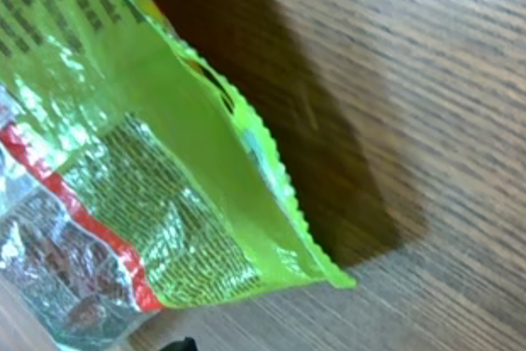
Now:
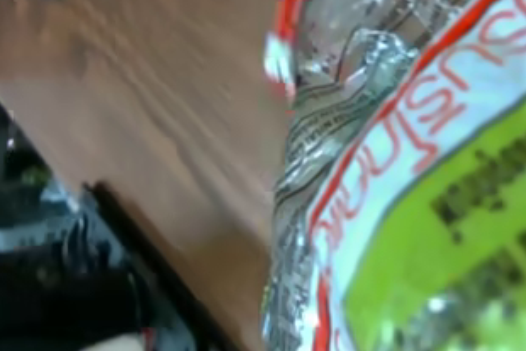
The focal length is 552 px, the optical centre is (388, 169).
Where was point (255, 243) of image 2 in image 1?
out of view
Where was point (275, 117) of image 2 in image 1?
hidden
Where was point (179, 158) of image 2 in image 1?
out of view
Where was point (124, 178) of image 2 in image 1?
out of view
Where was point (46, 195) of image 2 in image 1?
out of view
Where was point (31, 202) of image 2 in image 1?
out of view
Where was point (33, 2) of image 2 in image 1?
out of view
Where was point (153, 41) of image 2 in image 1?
out of view
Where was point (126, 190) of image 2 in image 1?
out of view
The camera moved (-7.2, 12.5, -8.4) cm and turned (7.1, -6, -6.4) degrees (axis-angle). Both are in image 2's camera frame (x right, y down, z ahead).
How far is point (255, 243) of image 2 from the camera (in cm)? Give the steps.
In image 1: out of view, so can't triangulate
Depth ≈ 39.6 cm
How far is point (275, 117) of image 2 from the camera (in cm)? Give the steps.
In image 1: hidden, so can't triangulate
Depth ≈ 36.7 cm
